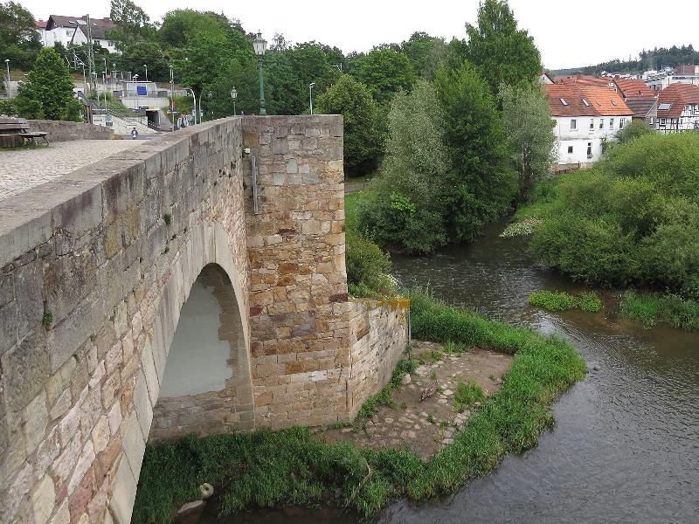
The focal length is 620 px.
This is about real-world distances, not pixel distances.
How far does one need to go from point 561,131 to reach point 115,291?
47177mm

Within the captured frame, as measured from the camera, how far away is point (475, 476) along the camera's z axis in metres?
11.1

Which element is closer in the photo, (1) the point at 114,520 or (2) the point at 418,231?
(1) the point at 114,520

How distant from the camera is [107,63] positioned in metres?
55.0

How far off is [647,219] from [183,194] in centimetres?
2075

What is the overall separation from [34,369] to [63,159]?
19.5 feet

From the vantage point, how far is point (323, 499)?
10.2 metres

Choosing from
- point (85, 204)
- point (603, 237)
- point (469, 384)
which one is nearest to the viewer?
point (85, 204)

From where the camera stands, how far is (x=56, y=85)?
30312 mm

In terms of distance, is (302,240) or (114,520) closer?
(114,520)

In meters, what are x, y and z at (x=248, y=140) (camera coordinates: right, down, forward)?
(-1.64, -1.98, 10.13)

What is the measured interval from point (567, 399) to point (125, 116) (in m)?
31.2

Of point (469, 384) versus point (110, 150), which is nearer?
point (110, 150)

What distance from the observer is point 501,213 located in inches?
1350

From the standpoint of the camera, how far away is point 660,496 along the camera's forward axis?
422 inches

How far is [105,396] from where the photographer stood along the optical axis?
11.8ft

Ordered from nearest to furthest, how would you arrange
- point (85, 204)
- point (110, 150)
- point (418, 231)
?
point (85, 204), point (110, 150), point (418, 231)

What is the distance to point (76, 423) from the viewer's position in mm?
3211

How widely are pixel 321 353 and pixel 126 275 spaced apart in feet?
24.9

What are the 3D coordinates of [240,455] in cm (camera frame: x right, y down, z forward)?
(-189, 335, 1080)

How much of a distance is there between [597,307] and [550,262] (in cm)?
393

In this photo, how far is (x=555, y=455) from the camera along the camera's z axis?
1183cm

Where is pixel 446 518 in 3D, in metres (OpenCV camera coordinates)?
(1.56, 4.15, 10.09)
